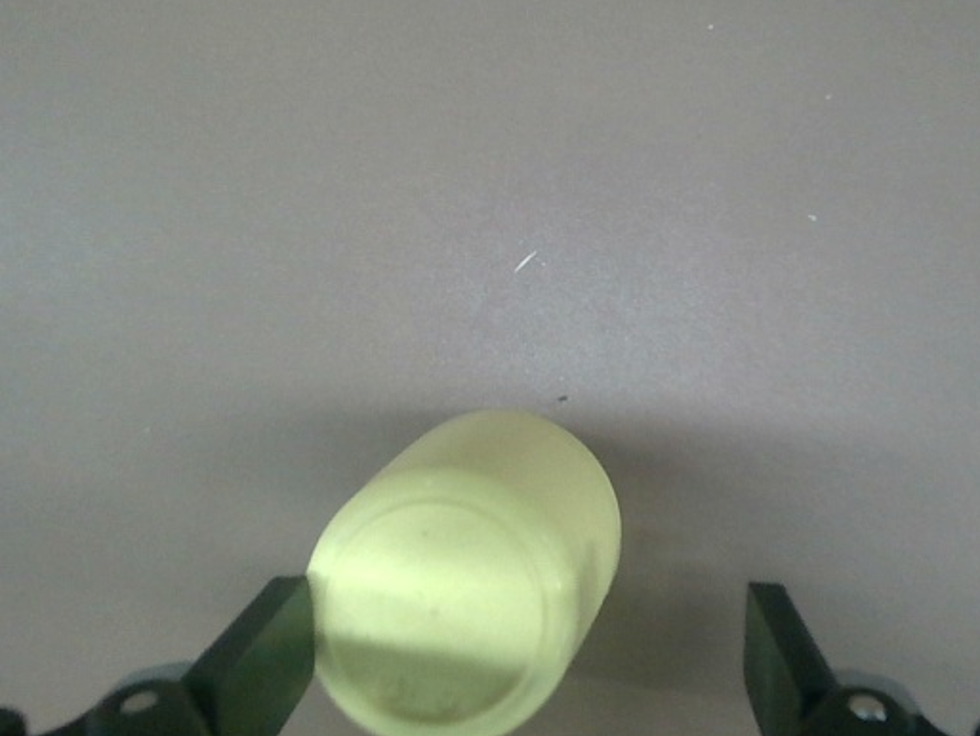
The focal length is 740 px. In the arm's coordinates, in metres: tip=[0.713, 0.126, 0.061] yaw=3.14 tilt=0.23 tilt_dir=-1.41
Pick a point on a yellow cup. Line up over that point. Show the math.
Yellow cup: pixel (468, 597)
Where the gripper would land: (535, 601)
Offset right in the picture ≈ -0.012 m
Offset up in the picture ≈ 0.006 m
Picture right, in the arm's axes = (cos(yaw), sin(yaw)) = (cos(3.14), sin(3.14)) = (-1.000, 0.002)
Picture up, in the arm's axes = (-sin(yaw), cos(yaw)) = (-0.002, -1.000)
Move = offset right · picture right + offset up · picture up = -0.012 · (-1.000, 0.002) + 0.006 · (-0.002, -1.000) = (0.012, -0.006) m
Goal = tip + move = (0.713, 0.126) + (0.012, -0.006) = (0.725, 0.120) m
Length of the move = √(0.012² + (-0.006)²) = 0.013 m
Already lined up (within 0.02 m)? 0.013 < 0.02, so yes
